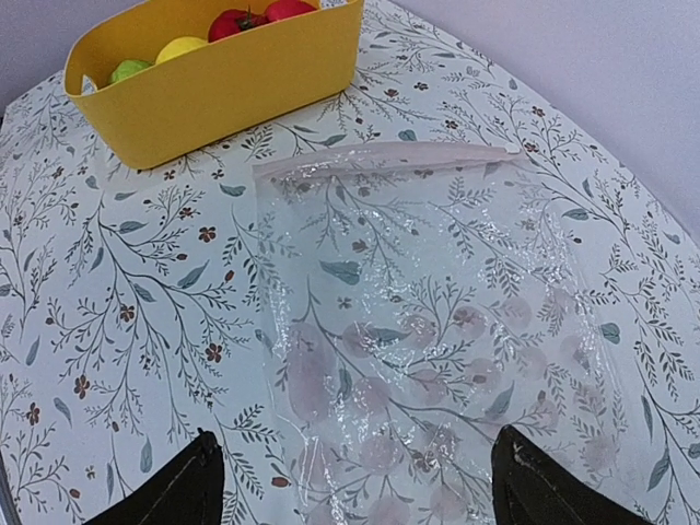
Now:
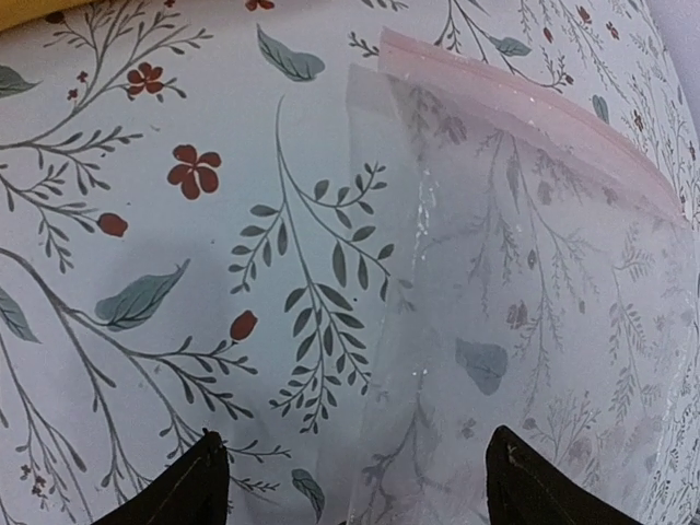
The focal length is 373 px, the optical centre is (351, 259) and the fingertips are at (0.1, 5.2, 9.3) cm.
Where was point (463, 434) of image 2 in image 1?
[344, 306]
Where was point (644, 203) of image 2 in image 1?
[466, 163]
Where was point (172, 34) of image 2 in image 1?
[191, 196]
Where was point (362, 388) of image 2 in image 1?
[280, 289]
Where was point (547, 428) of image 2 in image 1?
[416, 301]
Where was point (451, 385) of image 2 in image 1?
[326, 282]
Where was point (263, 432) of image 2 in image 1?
[240, 314]
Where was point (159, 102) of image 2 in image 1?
[191, 218]
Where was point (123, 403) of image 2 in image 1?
[187, 313]
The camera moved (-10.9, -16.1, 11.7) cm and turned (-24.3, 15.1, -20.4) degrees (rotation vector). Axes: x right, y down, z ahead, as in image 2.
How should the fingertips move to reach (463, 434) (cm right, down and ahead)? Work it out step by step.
Match in image 1: (344, 306)
Lens distortion: large, but it has little effect on this depth
With the camera's turn undone = (344, 306) rotated by (24.3, -15.1, 20.4) degrees = (253, 120)
Parallax in y = 120 - 434 = -314 px
Pixels from centre = 120 - 259 = -139 px
Depth = (focal length × move down - pixels from centre × move ahead) / parallax = (373 × (-16.1) - (-139) × 11.7) / (-314) = (-6005.3 - (-1626.3)) / (-314) = -4379 / (-314) = 13.9 cm
Right of the camera ≈ 4.7 cm
Down from the camera ≈ 7.3 cm
From the fingertips = (right, down, depth) - fingertips = (4.7, 7.3, 13.9) - (0.1, 5.2, 9.3) = (4.6, 2.1, 4.6) cm
Between the fingers? no
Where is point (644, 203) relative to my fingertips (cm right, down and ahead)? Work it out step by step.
Match in image 1: (466, 163)
Lens distortion: too large to triangulate
Estimated depth ≈ 18.5 cm
Right of the camera ≈ 18.7 cm
Down from the camera ≈ -3.6 cm
From the fingertips = (right, down, depth) - fingertips = (18.7, -3.6, 18.5) - (0.1, 5.2, 9.3) = (18.6, -8.8, 9.2) cm
Between the fingers? no
